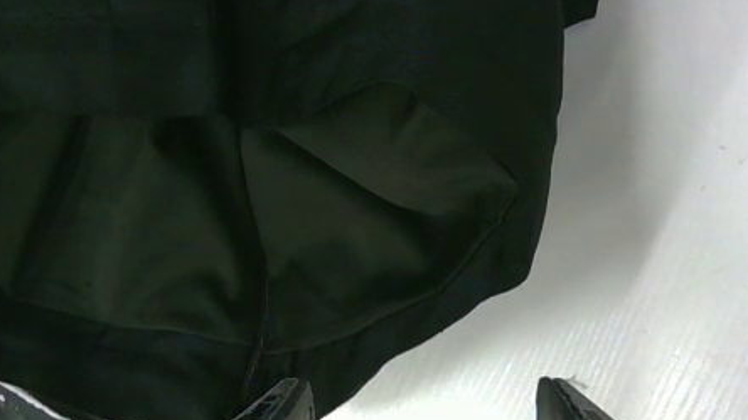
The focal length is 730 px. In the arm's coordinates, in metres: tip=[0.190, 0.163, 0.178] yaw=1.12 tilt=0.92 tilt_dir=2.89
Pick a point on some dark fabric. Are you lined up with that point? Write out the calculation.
Dark fabric: at (172, 142)
Spot straight below the gripper: (525, 350)
Gap right in the image ≈ -0.143 m
Gap up in the image ≈ 0.089 m
Image right, in the arm's axes = (cos(yaw), sin(yaw)) = (cos(1.12), sin(1.12)) = (0.436, 0.900)
Image up, in the arm's axes = (-sin(yaw), cos(yaw)) = (-0.900, 0.436)
Move = gap right * image right + gap up * image up = -0.143 * (0.436, 0.900) + 0.089 * (-0.900, 0.436) = (-0.142, -0.090) m
New position = tip + move = (0.190, 0.163) + (-0.142, -0.090) = (0.048, 0.073) m
Distance to move = sqrt((-0.142)^2 + (-0.090)^2) = 0.168 m
Lined up (within 0.02 m)? 0.168 >= 0.02, so no
